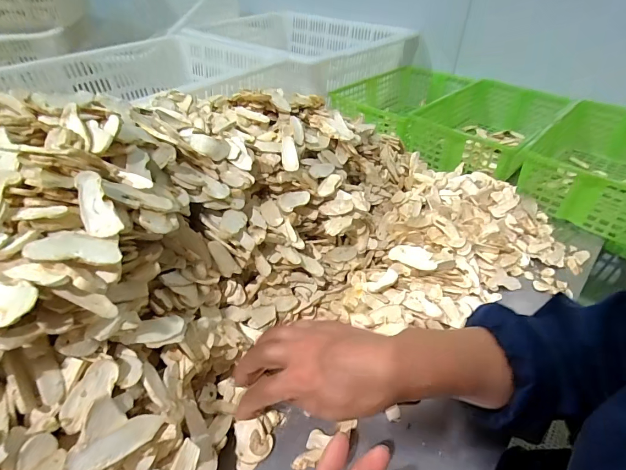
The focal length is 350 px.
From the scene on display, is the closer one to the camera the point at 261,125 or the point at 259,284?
the point at 259,284

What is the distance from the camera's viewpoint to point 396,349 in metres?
0.300

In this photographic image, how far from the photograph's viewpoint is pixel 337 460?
0.936ft

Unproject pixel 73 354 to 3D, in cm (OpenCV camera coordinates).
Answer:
(-16.4, 8.2, 24.3)

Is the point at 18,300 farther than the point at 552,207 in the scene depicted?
No

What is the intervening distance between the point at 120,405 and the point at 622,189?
671mm

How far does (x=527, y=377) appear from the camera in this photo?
278mm

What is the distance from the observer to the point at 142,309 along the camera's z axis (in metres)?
0.300

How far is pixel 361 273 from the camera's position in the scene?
47.5cm

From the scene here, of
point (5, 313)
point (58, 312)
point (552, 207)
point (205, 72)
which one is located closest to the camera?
point (5, 313)

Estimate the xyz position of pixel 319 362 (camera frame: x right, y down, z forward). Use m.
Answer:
(0.005, 0.107, 0.295)

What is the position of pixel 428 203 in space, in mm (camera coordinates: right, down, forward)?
(179, -48, 551)

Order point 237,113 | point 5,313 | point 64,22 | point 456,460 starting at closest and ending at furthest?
1. point 5,313
2. point 456,460
3. point 237,113
4. point 64,22

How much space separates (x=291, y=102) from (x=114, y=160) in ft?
0.970

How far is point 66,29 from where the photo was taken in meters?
1.091

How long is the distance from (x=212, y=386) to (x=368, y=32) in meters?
1.040

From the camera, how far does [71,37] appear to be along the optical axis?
1.096 metres

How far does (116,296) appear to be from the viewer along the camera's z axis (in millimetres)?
269

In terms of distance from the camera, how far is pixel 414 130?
692 mm

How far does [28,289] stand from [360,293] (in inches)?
13.43

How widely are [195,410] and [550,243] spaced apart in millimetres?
544

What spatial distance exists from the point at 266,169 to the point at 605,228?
544 mm

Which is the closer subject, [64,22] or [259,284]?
[259,284]
